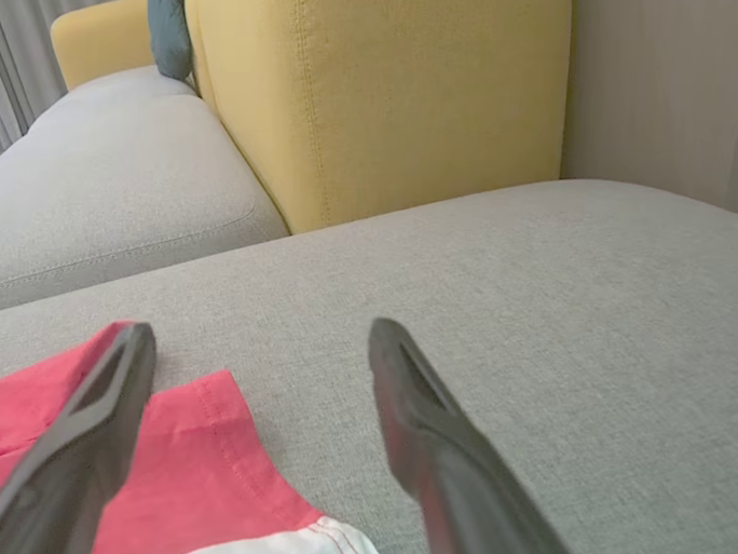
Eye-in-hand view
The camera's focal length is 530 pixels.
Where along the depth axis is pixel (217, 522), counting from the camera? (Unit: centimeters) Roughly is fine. 18 centimeters
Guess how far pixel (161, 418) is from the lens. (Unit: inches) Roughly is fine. 8 inches
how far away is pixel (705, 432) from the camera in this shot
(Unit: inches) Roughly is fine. 9 inches
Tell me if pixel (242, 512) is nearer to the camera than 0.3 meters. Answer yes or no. yes
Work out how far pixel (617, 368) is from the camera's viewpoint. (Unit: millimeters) 270 millimeters
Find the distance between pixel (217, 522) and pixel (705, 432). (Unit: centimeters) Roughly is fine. 19 centimeters
